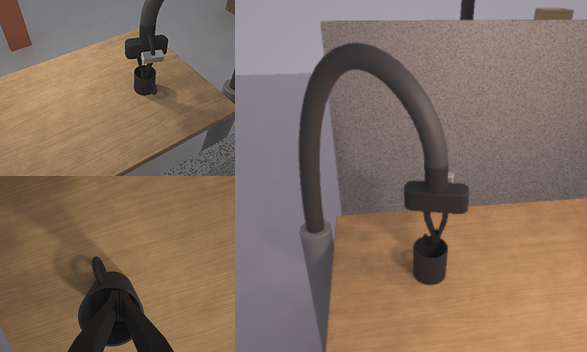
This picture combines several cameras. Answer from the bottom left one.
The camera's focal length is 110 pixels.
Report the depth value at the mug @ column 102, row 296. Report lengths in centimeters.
Around 22.0 cm.

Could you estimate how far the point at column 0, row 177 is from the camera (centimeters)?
Around 19.1 cm.

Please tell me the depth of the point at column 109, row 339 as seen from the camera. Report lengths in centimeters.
Around 15.2 cm.

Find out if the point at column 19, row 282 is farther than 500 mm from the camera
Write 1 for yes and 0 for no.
0

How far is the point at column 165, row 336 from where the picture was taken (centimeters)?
Around 24.0 cm.

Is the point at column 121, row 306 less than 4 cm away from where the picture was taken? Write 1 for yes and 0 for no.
0

